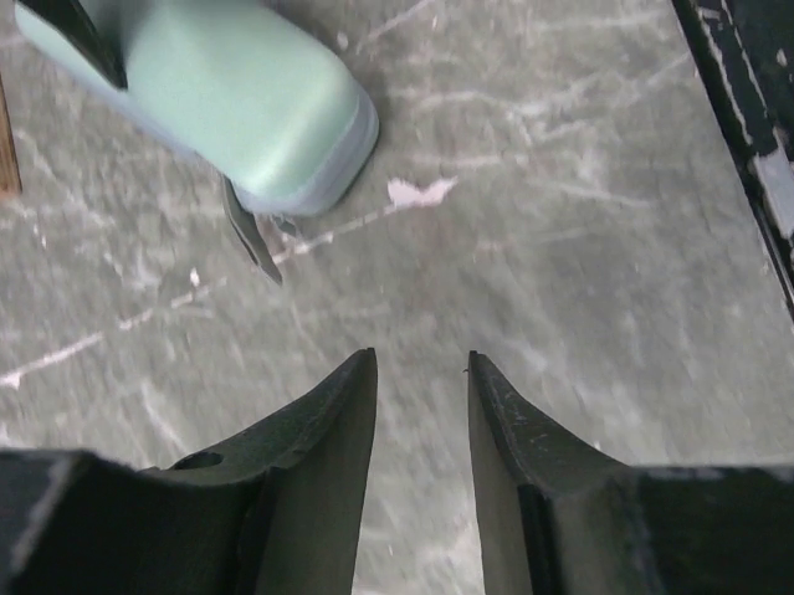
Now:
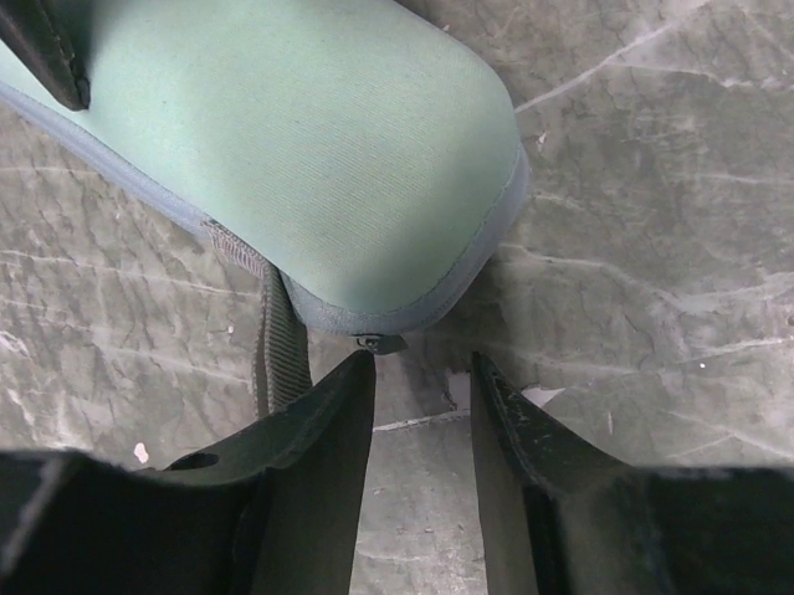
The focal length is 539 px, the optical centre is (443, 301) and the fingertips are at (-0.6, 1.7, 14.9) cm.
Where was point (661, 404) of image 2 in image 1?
[518, 176]
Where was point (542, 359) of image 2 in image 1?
[444, 161]
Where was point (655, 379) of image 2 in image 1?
[512, 161]
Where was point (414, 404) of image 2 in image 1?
[344, 209]
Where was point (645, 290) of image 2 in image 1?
[502, 105]
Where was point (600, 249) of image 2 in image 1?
[474, 84]
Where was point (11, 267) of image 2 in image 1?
[102, 168]
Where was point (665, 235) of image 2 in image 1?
[511, 69]
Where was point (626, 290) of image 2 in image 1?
[491, 107]
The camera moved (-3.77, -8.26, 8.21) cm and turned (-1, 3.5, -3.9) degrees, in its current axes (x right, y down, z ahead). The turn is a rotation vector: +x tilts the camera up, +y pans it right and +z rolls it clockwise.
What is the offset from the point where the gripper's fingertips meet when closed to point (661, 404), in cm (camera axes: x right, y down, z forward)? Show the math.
In image 1: (518, 176)
Lens distortion: small
Corrected for the turn = (518, 176) rotated by (1, -3.5, 3.9) degrees = (494, 171)
Shift in y = 171 - 404 = -233 px
Pixels from centre = 171 - 301 = -130 px
Depth = (focal length * move down - pixels from centre * move ahead) / shift = (539 * (-8.26) - (-130) * 8.21) / (-233) = (-4452.14 - (-1067.3)) / (-233) = -3384.84 / (-233) = 14.5 cm
Right of the camera = (x - centre x) * depth / focal length = (661 - 443) * 14.5 / 539 = 5.9 cm
Down from the camera = (y - centre y) * depth / focal length = (404 - 301) * 14.5 / 539 = 2.8 cm
Offset = (right, down, depth) - fingertips = (5.9, 2.8, 14.5) - (-0.6, 1.7, 14.9) = (6.5, 1.1, -0.4) cm
Between the fingers? no
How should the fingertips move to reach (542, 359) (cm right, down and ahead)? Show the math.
In image 1: (444, 161)
Lens distortion: small
Corrected for the turn = (444, 161) rotated by (1, -3.5, 3.9) degrees = (421, 150)
Shift in y = 150 - 359 = -209 px
Pixels from centre = 150 - 301 = -151 px
Depth = (focal length * move down - pixels from centre * move ahead) / shift = (539 * (-8.26) - (-151) * 8.21) / (-209) = (-4452.14 - (-1239.71)) / (-209) = -3212.43 / (-209) = 15.4 cm
Right of the camera = (x - centre x) * depth / focal length = (542 - 443) * 15.4 / 539 = 2.8 cm
Down from the camera = (y - centre y) * depth / focal length = (359 - 301) * 15.4 / 539 = 1.7 cm
Offset = (right, down, depth) - fingertips = (2.8, 1.7, 15.4) - (-0.6, 1.7, 14.9) = (3.4, 0.0, 0.5) cm
Between the fingers? maybe
